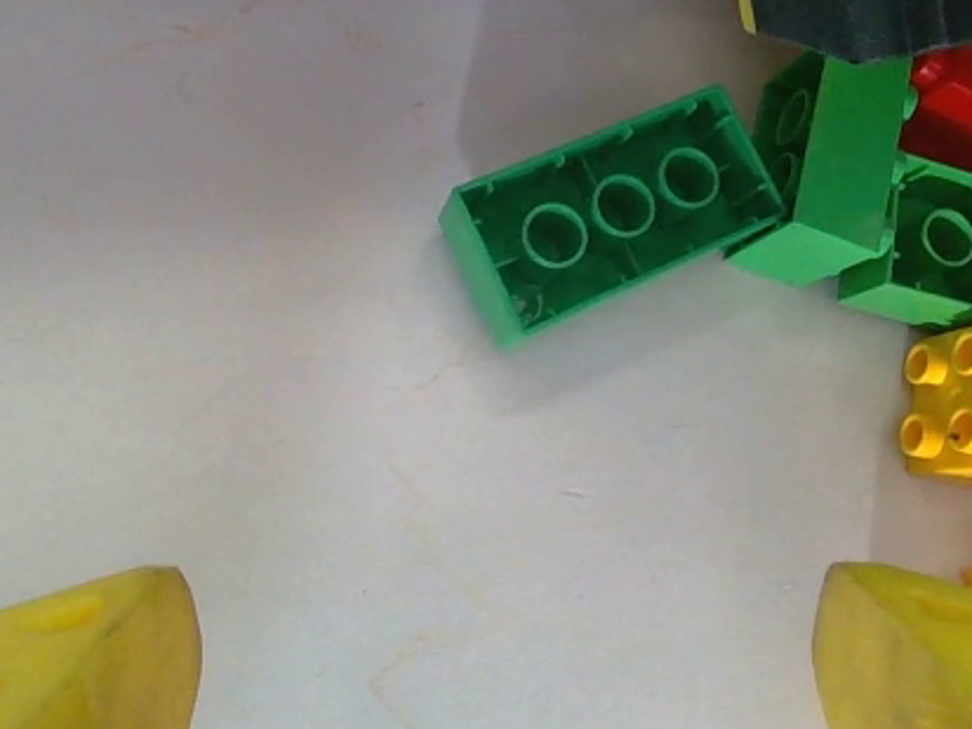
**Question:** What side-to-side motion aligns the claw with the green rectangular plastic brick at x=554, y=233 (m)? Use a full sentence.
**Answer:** The arm's lateral step to align the jaws with the green rectangular plastic brick at x=554, y=233 is 0.010 m to the right.

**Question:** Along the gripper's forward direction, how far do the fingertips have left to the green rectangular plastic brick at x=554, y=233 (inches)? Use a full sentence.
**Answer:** Counting only the direction the gripper points, the green rectangular plastic brick at x=554, y=233 is ahead of the jaw tips by 3.9 in.

